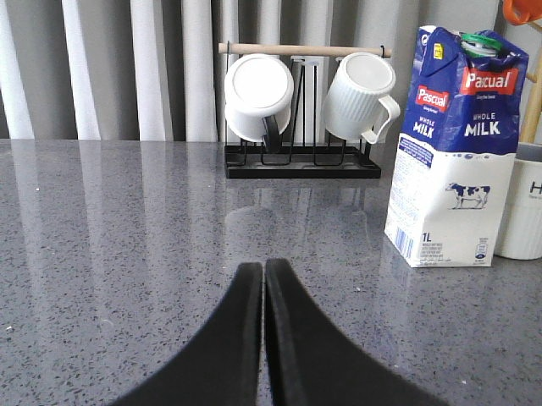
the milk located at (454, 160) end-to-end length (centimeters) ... 19.4
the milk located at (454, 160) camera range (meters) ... 0.331
